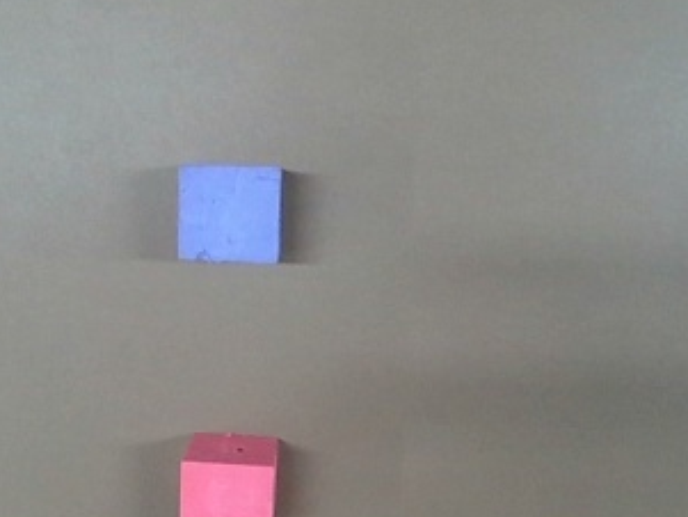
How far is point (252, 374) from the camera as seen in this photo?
0.610m

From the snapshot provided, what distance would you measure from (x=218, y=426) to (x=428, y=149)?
0.783 ft

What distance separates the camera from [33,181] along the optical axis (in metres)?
0.591

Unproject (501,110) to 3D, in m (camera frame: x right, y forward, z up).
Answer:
(0.104, 0.600, 0.097)

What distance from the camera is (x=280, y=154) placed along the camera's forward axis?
0.596 metres

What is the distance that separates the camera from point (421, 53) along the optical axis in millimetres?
593

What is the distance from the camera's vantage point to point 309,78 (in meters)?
0.592

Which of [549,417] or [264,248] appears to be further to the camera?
[549,417]

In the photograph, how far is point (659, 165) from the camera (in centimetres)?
60.7

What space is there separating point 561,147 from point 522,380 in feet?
0.527

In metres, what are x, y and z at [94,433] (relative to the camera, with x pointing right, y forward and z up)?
(-0.176, 0.610, -0.123)

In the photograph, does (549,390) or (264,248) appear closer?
(264,248)

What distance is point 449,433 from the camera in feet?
2.034

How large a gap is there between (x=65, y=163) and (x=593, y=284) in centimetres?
36.7

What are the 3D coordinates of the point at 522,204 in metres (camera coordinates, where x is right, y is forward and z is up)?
(0.119, 0.606, 0.036)

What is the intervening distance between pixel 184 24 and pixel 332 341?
23.5 centimetres

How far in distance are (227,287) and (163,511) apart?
0.551 ft

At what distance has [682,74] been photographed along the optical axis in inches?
23.71

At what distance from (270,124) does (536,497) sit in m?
0.319

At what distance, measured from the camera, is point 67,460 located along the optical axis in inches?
24.06

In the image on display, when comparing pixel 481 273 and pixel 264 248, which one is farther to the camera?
pixel 481 273
